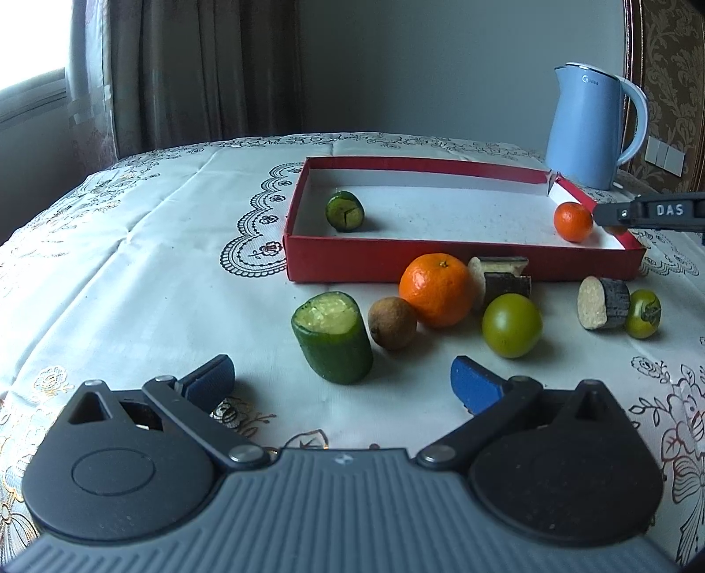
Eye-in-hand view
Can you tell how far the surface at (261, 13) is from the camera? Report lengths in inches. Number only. 34.1
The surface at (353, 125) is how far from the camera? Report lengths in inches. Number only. 47.4
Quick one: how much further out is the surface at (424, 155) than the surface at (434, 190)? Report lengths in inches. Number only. 5.6
